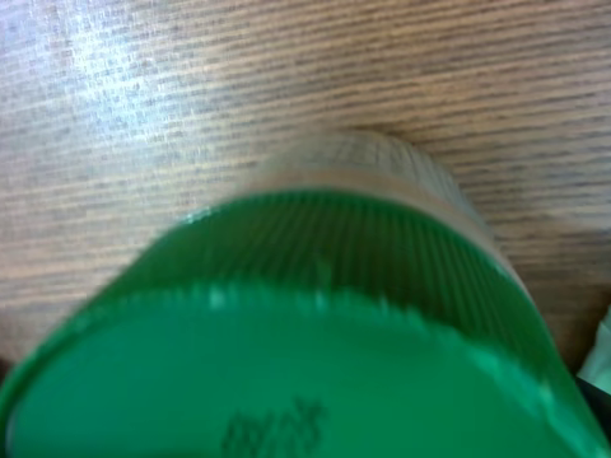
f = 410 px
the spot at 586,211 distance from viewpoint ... 106 mm
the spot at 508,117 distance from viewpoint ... 102 mm
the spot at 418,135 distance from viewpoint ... 108 mm
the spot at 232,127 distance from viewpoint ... 116 mm
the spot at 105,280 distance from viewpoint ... 143 mm
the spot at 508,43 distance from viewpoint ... 96 mm
